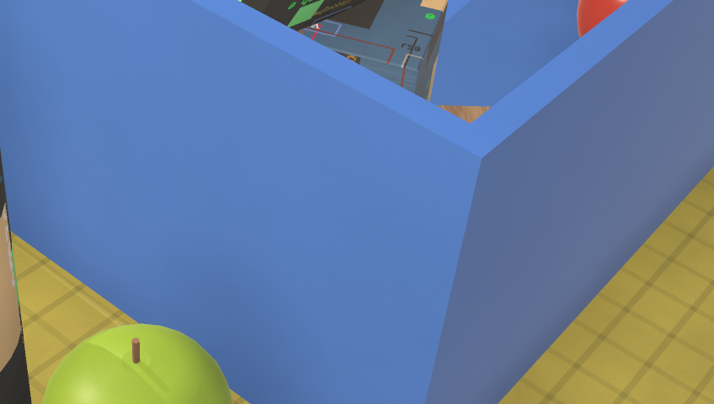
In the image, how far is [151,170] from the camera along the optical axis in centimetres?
41.9

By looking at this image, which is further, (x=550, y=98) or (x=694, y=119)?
(x=694, y=119)

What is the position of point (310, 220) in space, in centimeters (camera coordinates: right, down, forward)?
(-1.5, 0.6, 37.4)

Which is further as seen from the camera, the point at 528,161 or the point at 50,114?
the point at 50,114

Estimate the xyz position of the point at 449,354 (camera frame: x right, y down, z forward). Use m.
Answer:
(0.031, 0.051, 0.378)

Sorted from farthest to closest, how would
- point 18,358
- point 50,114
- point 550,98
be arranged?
1. point 50,114
2. point 18,358
3. point 550,98

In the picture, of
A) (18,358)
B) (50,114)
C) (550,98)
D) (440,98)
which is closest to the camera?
(550,98)

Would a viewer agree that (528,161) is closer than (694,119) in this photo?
Yes

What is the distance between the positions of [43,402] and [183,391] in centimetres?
5.1

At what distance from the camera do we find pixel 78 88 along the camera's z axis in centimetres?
42.3

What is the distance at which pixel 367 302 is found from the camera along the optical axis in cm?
37.6

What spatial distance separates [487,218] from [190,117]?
111mm

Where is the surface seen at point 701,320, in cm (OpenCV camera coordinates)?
(15.7, 5.4, 51.8)

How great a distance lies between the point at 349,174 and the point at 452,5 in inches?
14.57

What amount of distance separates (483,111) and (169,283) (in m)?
0.186

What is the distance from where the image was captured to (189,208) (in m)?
0.415

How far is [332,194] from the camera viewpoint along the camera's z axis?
1.184 ft

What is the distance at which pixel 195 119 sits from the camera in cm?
38.7

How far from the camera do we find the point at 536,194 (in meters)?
0.371

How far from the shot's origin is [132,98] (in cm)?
40.4

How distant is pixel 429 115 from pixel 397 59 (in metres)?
0.182

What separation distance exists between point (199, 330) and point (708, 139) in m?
0.272

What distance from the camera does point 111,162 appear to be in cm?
43.3
